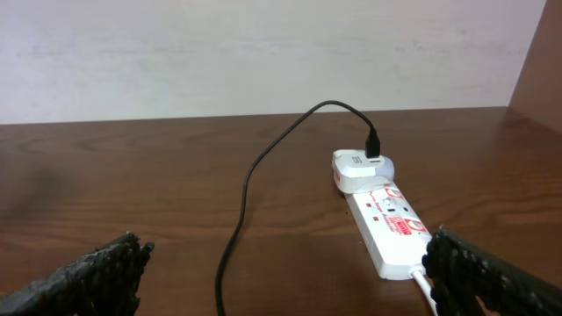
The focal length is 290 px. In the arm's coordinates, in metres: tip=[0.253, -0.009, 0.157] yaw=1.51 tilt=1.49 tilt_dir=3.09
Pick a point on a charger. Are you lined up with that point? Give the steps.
Charger: at (248, 181)
Where the gripper would land if lowered vertically: below the image
Gap right in the image ≈ -0.053 m
Gap up in the image ≈ 0.276 m
Image right, in the arm's axes = (cos(yaw), sin(yaw)) = (cos(1.51), sin(1.51)) = (0.061, 0.998)
Image up, in the arm's axes = (-sin(yaw), cos(yaw)) = (-0.998, 0.061)
Move = gap right × image right + gap up × image up = -0.053 × (0.061, 0.998) + 0.276 × (-0.998, 0.061) = (-0.279, -0.036) m
Target = tip + move = (0.253, -0.009) + (-0.279, -0.036) = (-0.026, -0.045) m
Distance to move = √((-0.279)² + (-0.036)²) = 0.281 m
Lined up (within 0.02 m)? 0.281 ≥ 0.02, so no
